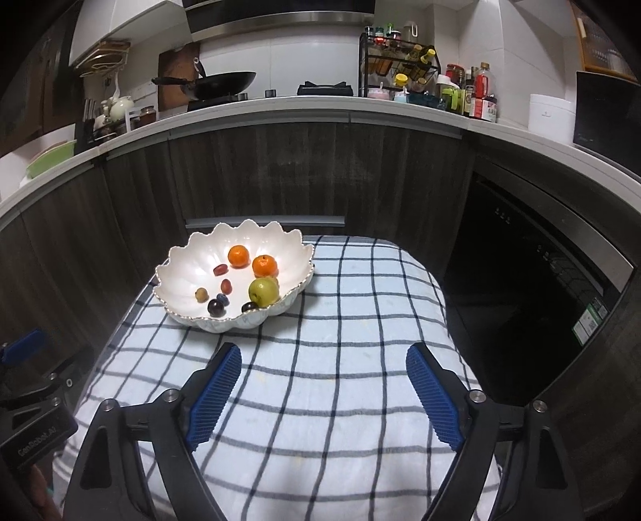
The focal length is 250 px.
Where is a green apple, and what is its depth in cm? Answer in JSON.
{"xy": [263, 290], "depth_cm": 36.7}
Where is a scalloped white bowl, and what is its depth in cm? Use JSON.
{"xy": [190, 266], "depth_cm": 44.2}
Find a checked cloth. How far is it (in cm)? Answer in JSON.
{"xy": [323, 431], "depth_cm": 23.9}
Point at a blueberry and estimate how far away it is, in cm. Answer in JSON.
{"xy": [216, 310], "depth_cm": 36.1}
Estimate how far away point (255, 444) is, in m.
0.22
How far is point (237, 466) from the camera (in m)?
0.20
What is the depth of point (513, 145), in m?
0.41
